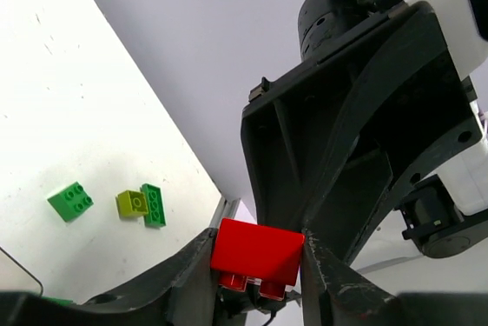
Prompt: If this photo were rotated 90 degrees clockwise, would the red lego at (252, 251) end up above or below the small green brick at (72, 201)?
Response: Below.

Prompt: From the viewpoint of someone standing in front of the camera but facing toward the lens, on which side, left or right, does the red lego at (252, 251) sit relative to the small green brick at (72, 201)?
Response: Left.

